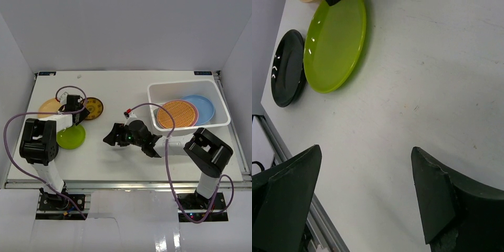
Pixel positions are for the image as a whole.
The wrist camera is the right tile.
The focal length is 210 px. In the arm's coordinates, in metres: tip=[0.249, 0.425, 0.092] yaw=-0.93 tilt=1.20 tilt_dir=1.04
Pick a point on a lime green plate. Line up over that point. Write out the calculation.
Lime green plate: pixel (335, 45)
Going straight down, the gripper lands at: (420, 154)
Error right in the picture ~ -0.132 m
Error up in the picture ~ 0.161 m
Picture right, in the arm's axes = (cos(yaw), sin(yaw)) = (cos(-0.93), sin(-0.93)) = (0.598, -0.802)
Picture up, in the arm's axes = (-sin(yaw), cos(yaw)) = (0.802, 0.598)
Move = error right * picture right + error up * picture up = -0.132 * (0.598, -0.802) + 0.161 * (0.802, 0.598) = (0.050, 0.202) m
New position = tip + move = (0.249, 0.425) + (0.050, 0.202) = (0.299, 0.627) m
Length of the move = sqrt(0.050**2 + 0.202**2) = 0.208 m
Lined up before moving (within 0.02 m)? 0.208 >= 0.02, so no
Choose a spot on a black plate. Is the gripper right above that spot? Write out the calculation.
Black plate: pixel (288, 60)
Going straight down, the gripper lands at: (420, 154)
Error right in the picture ~ -0.296 m
Error up in the picture ~ 0.192 m
Picture right, in the arm's axes = (cos(yaw), sin(yaw)) = (cos(-0.93), sin(-0.93)) = (0.598, -0.802)
Picture up, in the arm's axes = (-sin(yaw), cos(yaw)) = (0.802, 0.598)
Move = error right * picture right + error up * picture up = -0.296 * (0.598, -0.802) + 0.192 * (0.802, 0.598) = (-0.023, 0.352) m
New position = tip + move = (0.249, 0.425) + (-0.023, 0.352) = (0.226, 0.777) m
Length of the move = sqrt((-0.023)**2 + 0.352**2) = 0.353 m
Lined up (within 0.02 m)? 0.353 >= 0.02, so no
